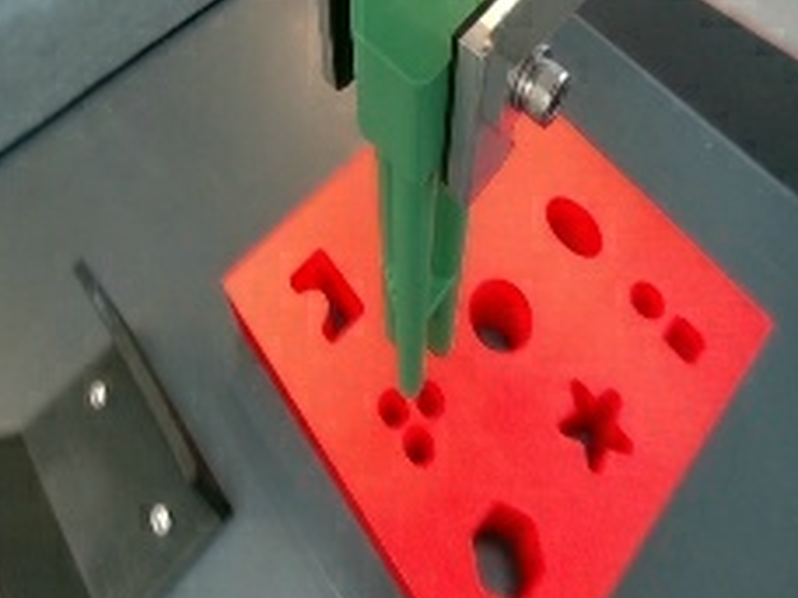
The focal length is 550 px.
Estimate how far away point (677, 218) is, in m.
0.398
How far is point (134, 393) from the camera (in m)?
0.336
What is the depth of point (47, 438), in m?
0.326
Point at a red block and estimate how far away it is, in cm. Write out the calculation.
Pixel: (600, 351)
Endpoints: (355, 510), (657, 208)
Size in the image = √((657 - 355)² + (510 - 208)²) = 427 px
Real size ≈ 22.9 cm
Distance from the camera = focal length · real size / size in the image = 550 · 22.9 / 427 = 29.5 cm
